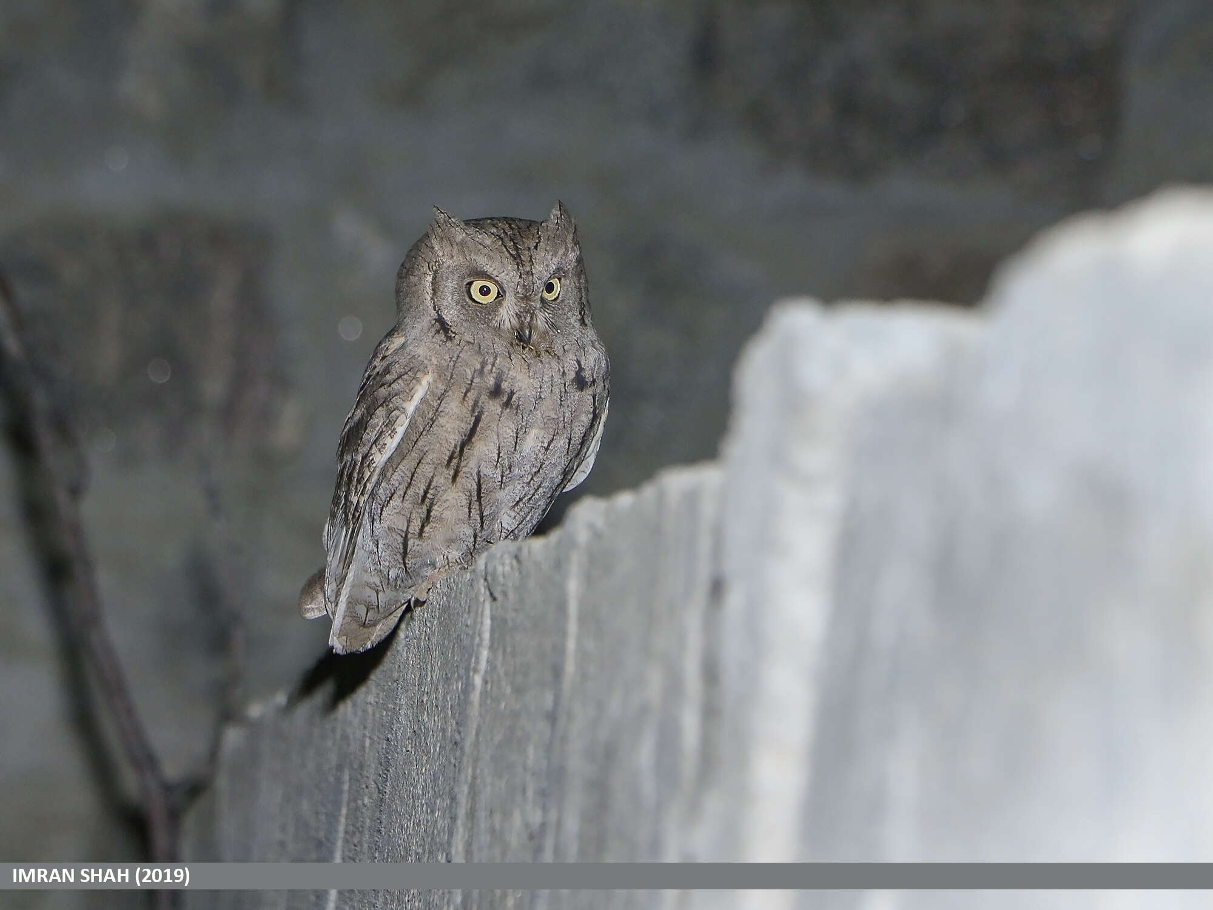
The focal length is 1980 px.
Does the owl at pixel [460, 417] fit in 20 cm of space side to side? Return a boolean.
true
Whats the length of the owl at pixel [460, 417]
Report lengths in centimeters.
18.5
